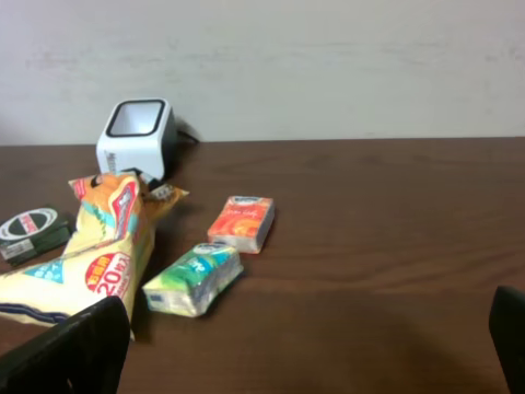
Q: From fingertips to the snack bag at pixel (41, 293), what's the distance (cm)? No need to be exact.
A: approx. 26 cm
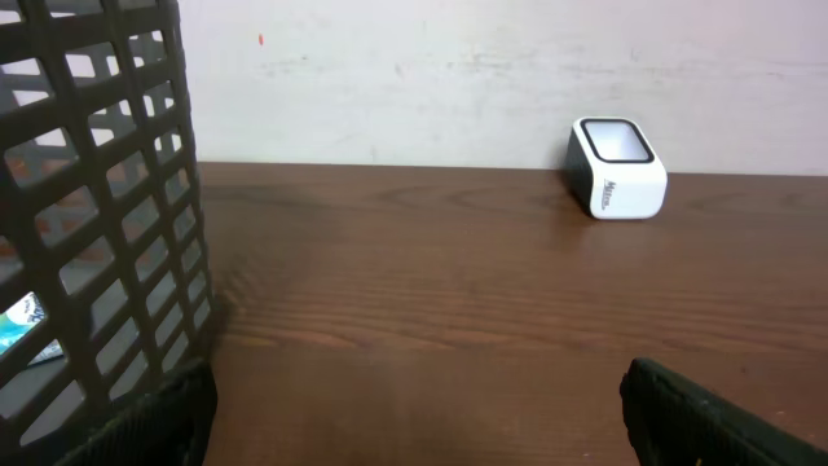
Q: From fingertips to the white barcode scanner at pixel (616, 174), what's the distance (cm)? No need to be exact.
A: approx. 45 cm
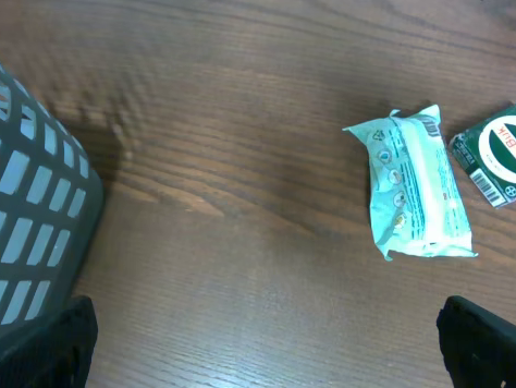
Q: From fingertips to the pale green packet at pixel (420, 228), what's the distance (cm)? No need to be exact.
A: approx. 19 cm
